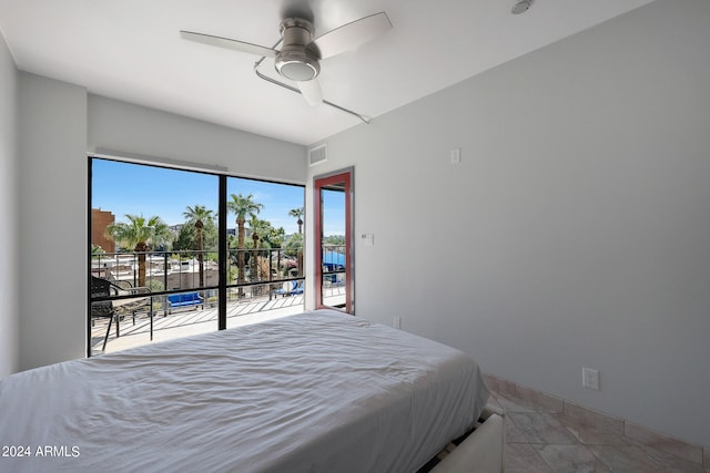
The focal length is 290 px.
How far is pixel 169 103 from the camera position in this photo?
2895mm

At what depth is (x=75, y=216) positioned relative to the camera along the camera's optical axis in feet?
8.32

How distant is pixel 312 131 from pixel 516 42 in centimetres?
239

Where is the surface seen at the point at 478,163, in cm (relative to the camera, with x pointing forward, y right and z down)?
(243, 105, -62)

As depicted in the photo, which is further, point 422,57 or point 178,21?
point 422,57

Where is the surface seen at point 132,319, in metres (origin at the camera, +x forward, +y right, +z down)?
(3.55, -2.77, 1.03)

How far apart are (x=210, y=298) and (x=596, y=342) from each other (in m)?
3.84

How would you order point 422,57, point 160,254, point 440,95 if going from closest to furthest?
point 422,57 → point 440,95 → point 160,254

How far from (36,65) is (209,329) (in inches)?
122

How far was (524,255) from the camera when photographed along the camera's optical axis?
2168mm

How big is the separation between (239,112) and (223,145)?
0.57 metres

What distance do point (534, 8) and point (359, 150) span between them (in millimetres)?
2077

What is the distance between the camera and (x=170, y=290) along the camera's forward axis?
3.34 meters

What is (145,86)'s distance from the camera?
8.44 ft

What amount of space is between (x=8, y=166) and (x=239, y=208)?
2096mm

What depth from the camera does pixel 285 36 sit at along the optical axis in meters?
1.77

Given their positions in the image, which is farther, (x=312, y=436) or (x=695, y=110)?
(x=695, y=110)

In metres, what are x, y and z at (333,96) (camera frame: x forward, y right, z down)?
(2.82, -0.21, -1.38)

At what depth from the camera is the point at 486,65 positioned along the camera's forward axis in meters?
2.31

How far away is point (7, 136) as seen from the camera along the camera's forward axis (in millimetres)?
2023

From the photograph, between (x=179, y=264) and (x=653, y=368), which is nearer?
(x=653, y=368)

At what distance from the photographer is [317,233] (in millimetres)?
4125

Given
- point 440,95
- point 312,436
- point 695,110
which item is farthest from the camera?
point 440,95
